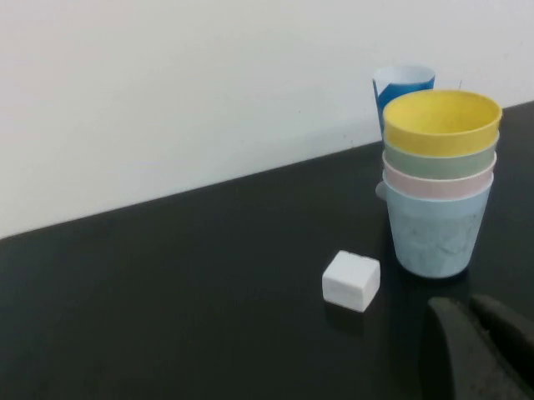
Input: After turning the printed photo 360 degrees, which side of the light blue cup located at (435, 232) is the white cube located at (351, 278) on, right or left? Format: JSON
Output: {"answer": "left"}
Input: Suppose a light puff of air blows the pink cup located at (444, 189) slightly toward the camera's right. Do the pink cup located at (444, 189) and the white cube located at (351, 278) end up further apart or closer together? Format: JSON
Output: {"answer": "further apart"}
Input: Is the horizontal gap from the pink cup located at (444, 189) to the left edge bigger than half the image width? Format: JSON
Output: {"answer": "yes"}
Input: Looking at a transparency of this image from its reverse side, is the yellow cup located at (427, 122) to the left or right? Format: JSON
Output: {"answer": "left"}
